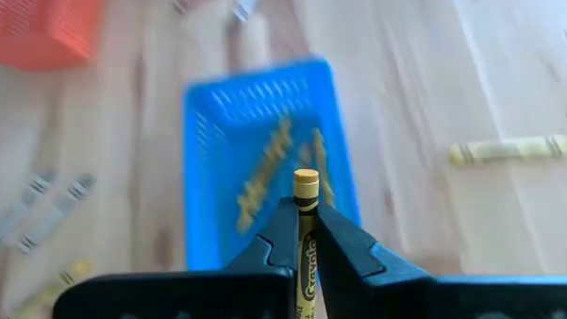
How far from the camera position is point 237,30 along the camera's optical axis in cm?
31.8

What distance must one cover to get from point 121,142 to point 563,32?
0.412m

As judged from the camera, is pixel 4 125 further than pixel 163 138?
Yes

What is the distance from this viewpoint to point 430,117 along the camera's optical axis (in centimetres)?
25.9

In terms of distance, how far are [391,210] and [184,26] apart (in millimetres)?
281

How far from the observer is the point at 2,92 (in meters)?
0.347

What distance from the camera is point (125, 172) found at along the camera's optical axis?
292 mm

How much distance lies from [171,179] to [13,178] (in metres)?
0.177

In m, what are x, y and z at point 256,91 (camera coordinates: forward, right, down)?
(0.247, -0.022, -0.055)

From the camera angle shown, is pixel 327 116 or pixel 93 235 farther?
pixel 93 235

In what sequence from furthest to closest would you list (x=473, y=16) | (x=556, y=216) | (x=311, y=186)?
(x=473, y=16) → (x=556, y=216) → (x=311, y=186)

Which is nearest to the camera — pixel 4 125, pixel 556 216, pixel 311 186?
pixel 311 186

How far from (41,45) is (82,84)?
4.8 cm

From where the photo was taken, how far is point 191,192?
0.696 feet

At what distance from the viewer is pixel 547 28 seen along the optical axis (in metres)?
0.263

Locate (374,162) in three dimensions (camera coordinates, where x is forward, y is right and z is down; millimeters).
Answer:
(256, 76, 3)

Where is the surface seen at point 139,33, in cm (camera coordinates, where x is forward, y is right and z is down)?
(33.9, -16.0, -14.0)

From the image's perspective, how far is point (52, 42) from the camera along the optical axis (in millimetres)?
298

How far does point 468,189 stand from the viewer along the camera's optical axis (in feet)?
0.781

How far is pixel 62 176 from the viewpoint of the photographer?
0.992ft

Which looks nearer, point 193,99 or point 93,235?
point 193,99

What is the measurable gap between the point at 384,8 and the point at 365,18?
0.83 inches

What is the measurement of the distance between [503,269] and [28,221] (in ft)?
1.359
